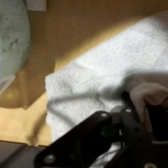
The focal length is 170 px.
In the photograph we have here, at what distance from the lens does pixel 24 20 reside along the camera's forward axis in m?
0.174

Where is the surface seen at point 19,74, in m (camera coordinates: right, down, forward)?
(-0.081, -0.012, 0.231)

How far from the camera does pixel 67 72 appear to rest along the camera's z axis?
0.615ft

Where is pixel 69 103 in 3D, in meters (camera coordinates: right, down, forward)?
(-0.015, 0.020, 0.185)

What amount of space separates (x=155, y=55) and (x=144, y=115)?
0.058m

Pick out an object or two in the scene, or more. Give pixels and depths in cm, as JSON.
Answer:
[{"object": "white towel", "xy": [142, 51], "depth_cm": 15.7}]

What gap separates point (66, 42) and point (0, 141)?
0.196 m

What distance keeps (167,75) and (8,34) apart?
14.3cm

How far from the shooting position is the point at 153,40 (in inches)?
5.94

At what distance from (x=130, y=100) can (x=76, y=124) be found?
0.228ft

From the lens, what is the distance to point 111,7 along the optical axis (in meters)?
0.167

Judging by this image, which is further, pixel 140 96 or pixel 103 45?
pixel 103 45

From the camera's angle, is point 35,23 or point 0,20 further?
point 35,23

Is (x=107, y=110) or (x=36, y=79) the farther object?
(x=36, y=79)

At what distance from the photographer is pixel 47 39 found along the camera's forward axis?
202mm

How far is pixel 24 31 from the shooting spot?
0.175 m

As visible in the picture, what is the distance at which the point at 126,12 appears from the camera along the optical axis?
0.164m

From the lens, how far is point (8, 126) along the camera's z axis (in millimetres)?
269
